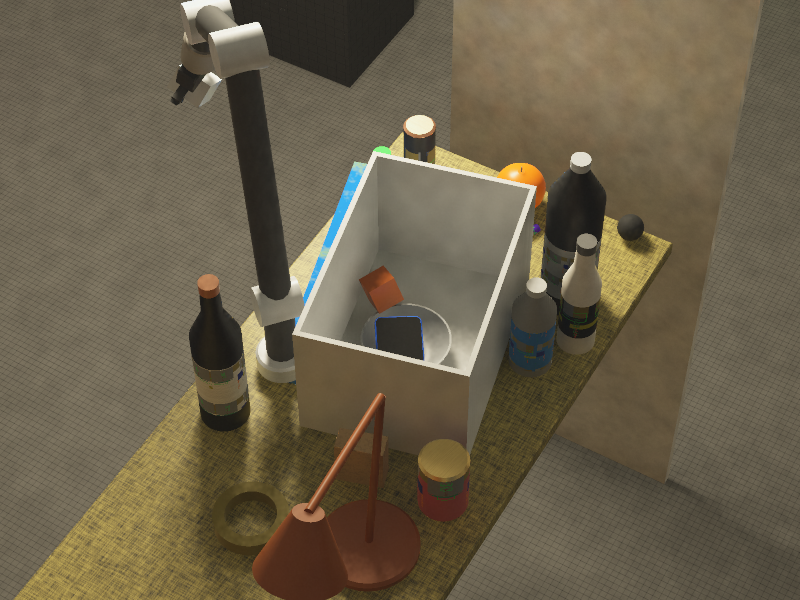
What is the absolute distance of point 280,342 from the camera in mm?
2640

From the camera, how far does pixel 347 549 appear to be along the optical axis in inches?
97.70

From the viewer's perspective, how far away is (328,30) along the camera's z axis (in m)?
4.380

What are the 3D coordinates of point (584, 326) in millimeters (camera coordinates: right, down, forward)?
(282, 41, 2677)

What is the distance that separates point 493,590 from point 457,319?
0.958 m

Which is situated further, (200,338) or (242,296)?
(242,296)

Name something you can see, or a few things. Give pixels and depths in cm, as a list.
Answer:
- can (443, 480): 244.9 cm
- block (381, 289): 270.9 cm

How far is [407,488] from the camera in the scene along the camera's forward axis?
2569 mm

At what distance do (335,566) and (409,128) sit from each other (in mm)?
951

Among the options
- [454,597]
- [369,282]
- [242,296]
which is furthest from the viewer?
[242,296]

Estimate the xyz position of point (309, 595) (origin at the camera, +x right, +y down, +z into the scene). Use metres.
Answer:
(-0.109, 0.356, 2.112)

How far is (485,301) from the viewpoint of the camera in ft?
9.164

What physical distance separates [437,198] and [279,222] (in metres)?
0.328

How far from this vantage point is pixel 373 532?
8.136 ft

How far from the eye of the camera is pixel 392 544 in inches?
97.90

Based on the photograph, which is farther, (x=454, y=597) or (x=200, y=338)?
(x=454, y=597)

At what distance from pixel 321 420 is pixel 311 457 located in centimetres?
5.7

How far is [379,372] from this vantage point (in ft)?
8.132
